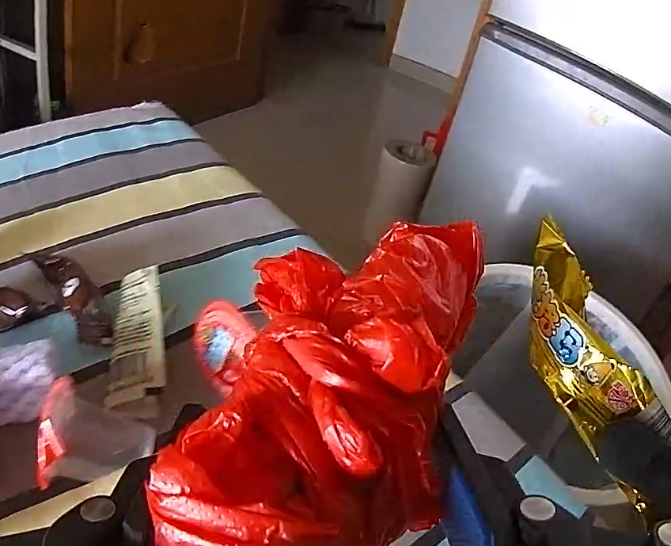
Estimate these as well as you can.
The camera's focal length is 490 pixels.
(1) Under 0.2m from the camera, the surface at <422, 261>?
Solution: Yes
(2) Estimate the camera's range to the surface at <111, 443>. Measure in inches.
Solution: 6.9in
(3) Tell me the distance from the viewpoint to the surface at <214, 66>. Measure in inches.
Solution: 58.4in
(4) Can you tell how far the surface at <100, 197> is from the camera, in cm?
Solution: 32.3cm
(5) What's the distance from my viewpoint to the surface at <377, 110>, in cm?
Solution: 201.0cm
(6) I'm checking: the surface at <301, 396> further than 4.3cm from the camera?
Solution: Yes
